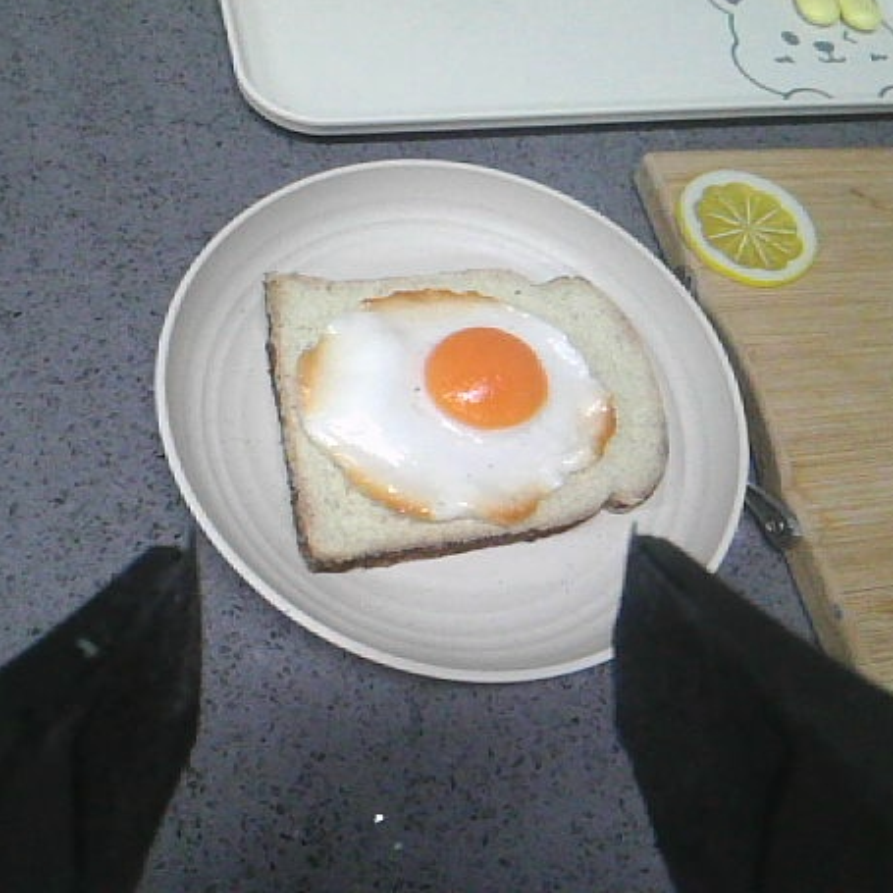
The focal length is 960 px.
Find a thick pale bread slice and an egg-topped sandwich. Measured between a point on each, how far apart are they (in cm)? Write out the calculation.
Thick pale bread slice: at (346, 530), depth ≈ 29.3 cm
Egg-topped sandwich: at (468, 411), depth ≈ 31.3 cm
Offset in the image plane ≈ 5.2 cm
Depth offset = 31.3 − 29.3 = 2.0 cm
Total distance = √(offset in the image plane² + depth offset²) = √(5.2² + 2.0²) = 5.6 cm
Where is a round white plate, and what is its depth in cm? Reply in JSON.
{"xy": [525, 609], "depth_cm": 30.4}
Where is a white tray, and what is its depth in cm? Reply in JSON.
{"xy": [350, 40], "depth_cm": 44.2}
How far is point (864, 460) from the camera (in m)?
0.35
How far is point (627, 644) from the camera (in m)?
0.11
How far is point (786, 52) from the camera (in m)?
0.50
